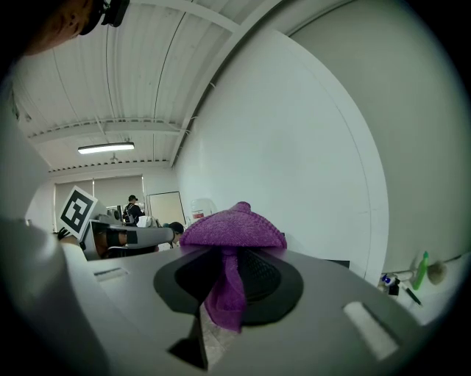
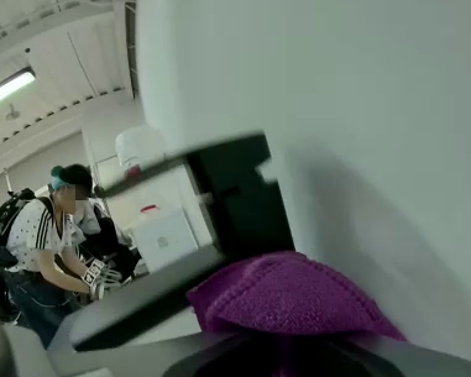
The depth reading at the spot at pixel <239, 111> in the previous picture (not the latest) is 0.9 m.
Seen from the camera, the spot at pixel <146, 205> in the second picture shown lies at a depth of 1.0 m.
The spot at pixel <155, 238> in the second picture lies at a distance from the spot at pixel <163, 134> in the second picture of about 0.5 m.
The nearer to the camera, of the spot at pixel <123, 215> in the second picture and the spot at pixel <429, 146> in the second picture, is the spot at pixel <429, 146> in the second picture.
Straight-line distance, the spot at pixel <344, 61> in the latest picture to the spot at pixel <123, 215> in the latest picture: 1.2 m.
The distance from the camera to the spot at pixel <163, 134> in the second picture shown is 1.0 m.
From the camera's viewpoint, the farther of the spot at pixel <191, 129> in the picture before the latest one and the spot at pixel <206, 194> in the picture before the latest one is the spot at pixel <191, 129> in the picture before the latest one.
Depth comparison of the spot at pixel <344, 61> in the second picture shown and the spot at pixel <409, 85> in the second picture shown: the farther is the spot at pixel <344, 61> in the second picture shown.
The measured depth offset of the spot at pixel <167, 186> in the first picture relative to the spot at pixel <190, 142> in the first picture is 1.2 m.
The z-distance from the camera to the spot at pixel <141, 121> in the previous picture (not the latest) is 1.5 m.
